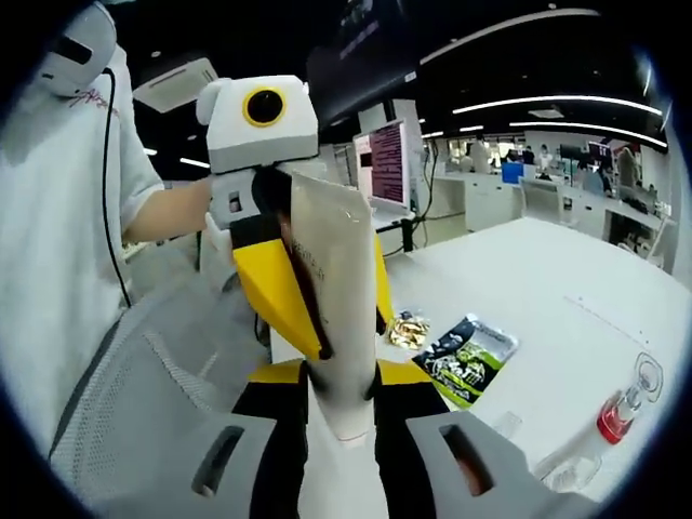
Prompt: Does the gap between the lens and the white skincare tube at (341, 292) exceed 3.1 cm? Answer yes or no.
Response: Yes.

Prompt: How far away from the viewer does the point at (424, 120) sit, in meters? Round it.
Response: 4.94 m.

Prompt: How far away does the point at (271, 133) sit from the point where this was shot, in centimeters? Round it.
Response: 13 cm.

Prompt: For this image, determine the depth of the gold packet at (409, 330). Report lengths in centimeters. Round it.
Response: 36 cm.

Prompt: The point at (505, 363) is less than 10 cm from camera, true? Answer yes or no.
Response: No.

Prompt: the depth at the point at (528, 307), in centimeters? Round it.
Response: 33 cm.

